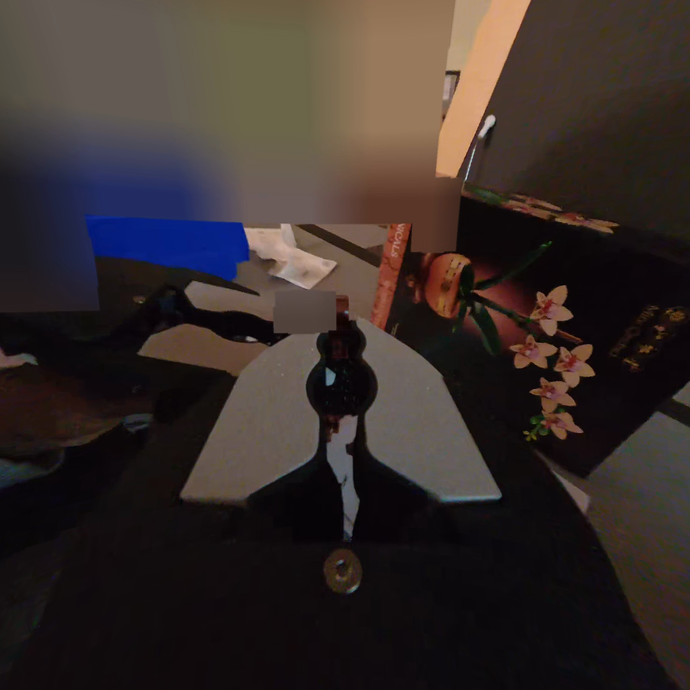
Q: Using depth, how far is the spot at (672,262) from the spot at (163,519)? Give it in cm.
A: My estimate is 28.6 centimeters.
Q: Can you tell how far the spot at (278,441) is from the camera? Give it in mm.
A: I'd say 74 millimeters.
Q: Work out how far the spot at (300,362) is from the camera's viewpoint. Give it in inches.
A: Roughly 3.9 inches from the viewpoint.
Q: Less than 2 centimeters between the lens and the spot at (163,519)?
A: No.
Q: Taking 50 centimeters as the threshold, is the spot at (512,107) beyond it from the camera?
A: No.
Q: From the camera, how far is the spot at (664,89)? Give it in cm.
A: 26.8 centimeters from the camera.
